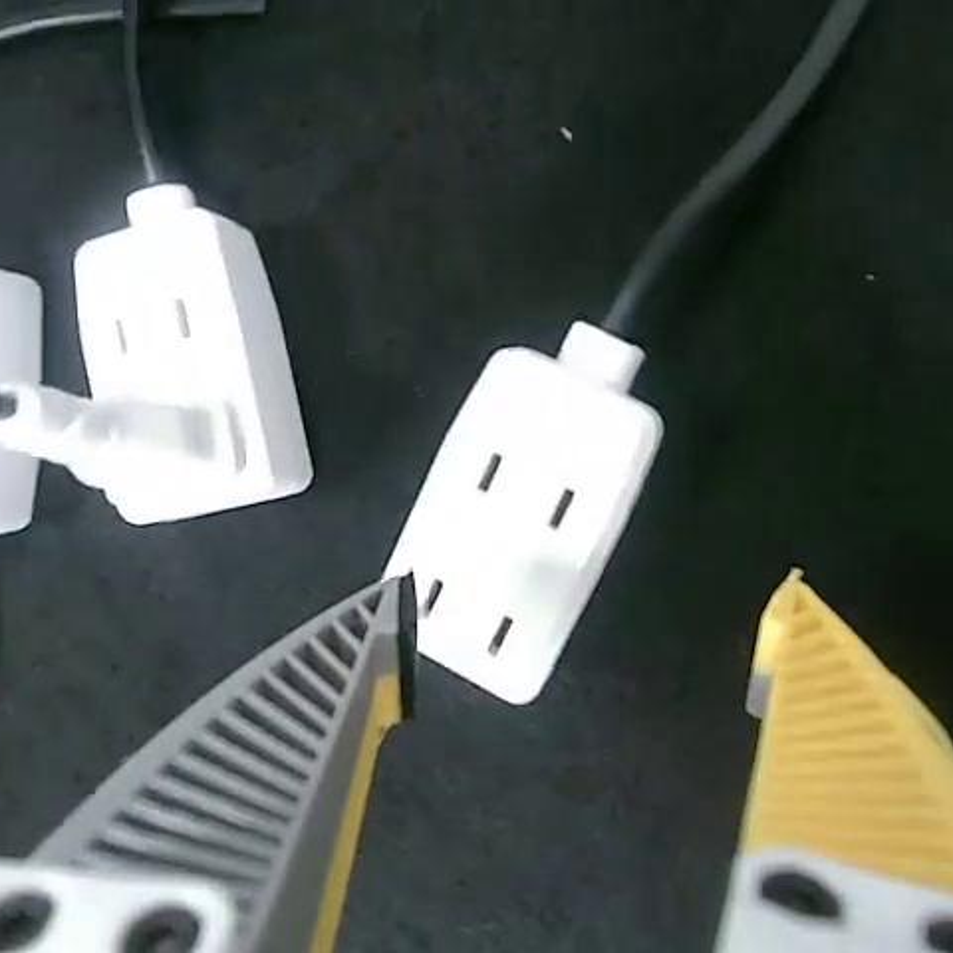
Query: What does the white plug near (548, 447) measure lengthwise?
Result: 5.3 cm.
Query: Compute the depth of the black cloth in camera coordinates.
Result: 14.3 cm.
Query: need distance the black cloth near (880, 372) to the white plug near (548, 447)
Result: 5.8 cm.
